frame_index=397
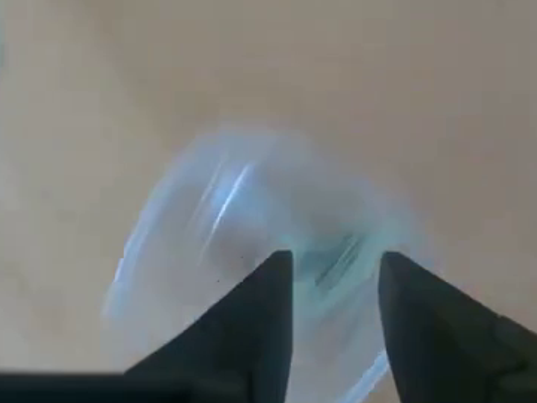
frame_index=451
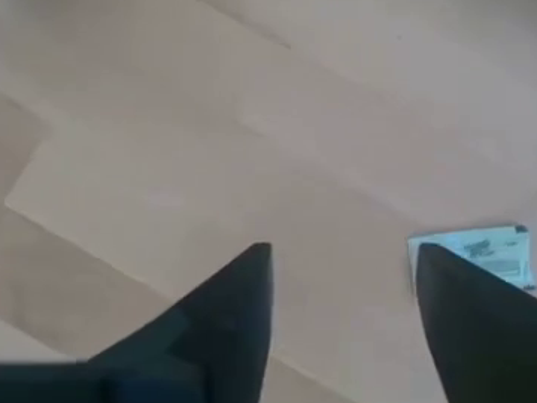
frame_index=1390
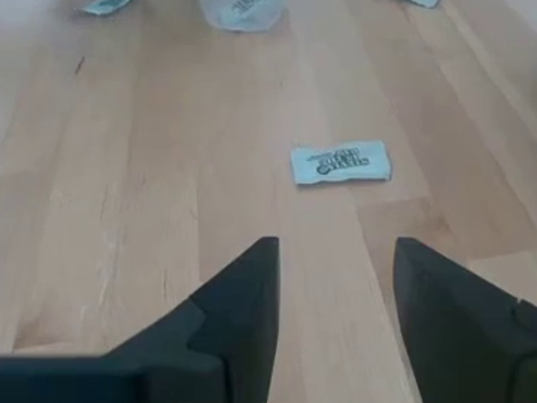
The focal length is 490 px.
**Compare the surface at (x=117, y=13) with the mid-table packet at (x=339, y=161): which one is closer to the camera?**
The mid-table packet at (x=339, y=161) is the nearer one.

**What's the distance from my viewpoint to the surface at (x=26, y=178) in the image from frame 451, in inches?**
Roughly 9.7 inches from the viewpoint.

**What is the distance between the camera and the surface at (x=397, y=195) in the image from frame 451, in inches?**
It's 9.8 inches away.

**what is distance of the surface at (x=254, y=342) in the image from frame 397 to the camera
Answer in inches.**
It's 2.5 inches away.

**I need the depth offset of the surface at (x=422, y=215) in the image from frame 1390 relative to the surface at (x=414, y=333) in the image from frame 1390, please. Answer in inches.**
7.3 inches behind.

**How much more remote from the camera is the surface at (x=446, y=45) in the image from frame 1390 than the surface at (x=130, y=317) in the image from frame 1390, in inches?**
Roughly 5.4 inches.

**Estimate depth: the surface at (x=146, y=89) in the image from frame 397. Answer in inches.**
Roughly 7.7 inches.

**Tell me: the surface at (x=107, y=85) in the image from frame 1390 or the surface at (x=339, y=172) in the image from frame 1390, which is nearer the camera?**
Closer: the surface at (x=339, y=172) in the image from frame 1390

